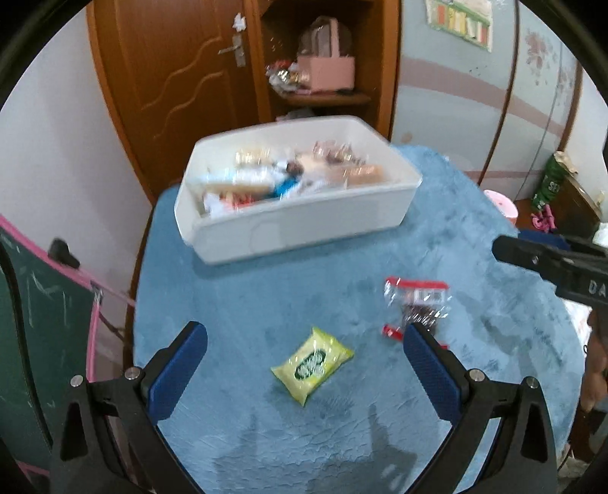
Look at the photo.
<question>Less than 40 cm from the camera: is that where the blue cloth-covered table at (266, 296) is?
(A) Yes
(B) No</question>
<answer>(A)</answer>
<question>Would you say point (388, 298) lies more than 13 cm from where the camera is?
(A) Yes
(B) No</question>
<answer>(A)</answer>
<question>Which is the more faraway one, point (412, 432) or point (184, 306)?
(A) point (412, 432)
(B) point (184, 306)</question>
<answer>(B)</answer>
<question>How far does the blue cloth-covered table at (266, 296) sit from point (412, 432)?
(A) 22 cm
(B) 48 cm</question>
<answer>(A)</answer>
<question>What's the distance from my viewpoint to point (342, 287)?
(A) 56 cm
(B) 27 cm
(C) 6 cm
(D) 13 cm</question>
<answer>(B)</answer>
<question>Say the depth of point (310, 441).
(A) 10 cm
(B) 17 cm</question>
<answer>(B)</answer>
<question>Less than 130 cm from the camera: is that where point (441, 105) is?
(A) Yes
(B) No</question>
<answer>(A)</answer>
